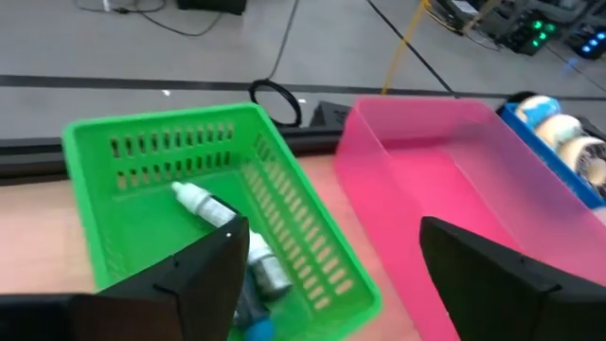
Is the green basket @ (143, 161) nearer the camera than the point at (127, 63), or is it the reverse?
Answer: The green basket @ (143, 161)
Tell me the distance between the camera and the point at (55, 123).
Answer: Approximately 116 cm
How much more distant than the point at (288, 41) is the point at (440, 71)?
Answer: Approximately 61 cm
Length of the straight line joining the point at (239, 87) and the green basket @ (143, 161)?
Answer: Approximately 156 cm
